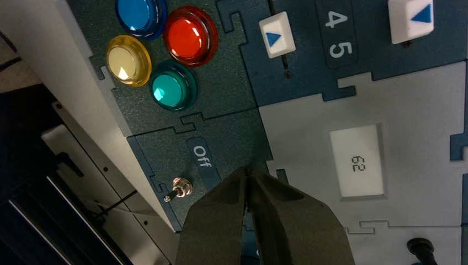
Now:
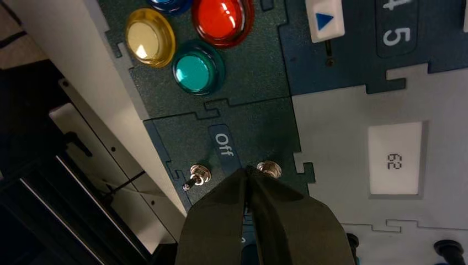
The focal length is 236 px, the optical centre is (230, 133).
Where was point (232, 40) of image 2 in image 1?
[201, 59]
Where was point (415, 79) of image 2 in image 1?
[362, 86]
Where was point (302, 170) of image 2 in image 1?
[276, 177]
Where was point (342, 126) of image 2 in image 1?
[306, 133]
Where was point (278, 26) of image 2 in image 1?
[239, 45]
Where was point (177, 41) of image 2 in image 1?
[152, 62]
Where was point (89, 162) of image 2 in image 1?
[81, 182]
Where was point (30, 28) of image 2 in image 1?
[24, 55]
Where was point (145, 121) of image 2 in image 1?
[128, 137]
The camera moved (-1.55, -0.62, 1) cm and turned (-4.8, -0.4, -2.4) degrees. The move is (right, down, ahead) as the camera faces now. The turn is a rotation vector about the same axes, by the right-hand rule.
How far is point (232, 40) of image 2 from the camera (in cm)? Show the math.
In image 1: (201, 59)
Lens distortion: small
Corrected for the turn = (201, 59) rotated by (4.8, 0.4, 2.4) degrees = (205, 36)
Disparity in x = 205 - 232 = -27 px
Pixels from centre = 205 - 230 = -25 px
Depth = (focal length · move right - pixels from centre · move ahead) / disparity = (236 · (-1.55) - (-25) · 1) / (-27) = (-365.8 - (-25)) / (-27) = -340.8 / (-27) = 12.6 cm
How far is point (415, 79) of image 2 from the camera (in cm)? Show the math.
In image 1: (362, 86)
Lens distortion: small
Corrected for the turn = (362, 86) rotated by (4.8, 0.4, 2.4) degrees = (369, 71)
Disparity in x = 369 - 415 = -46 px
Pixels from centre = 369 - 230 = 139 px
Depth = (focal length · move right - pixels from centre · move ahead) / disparity = (236 · (-1.55) - 139 · 1) / (-46) = (-365.8 - 139) / (-46) = -504.8 / (-46) = 11.0 cm
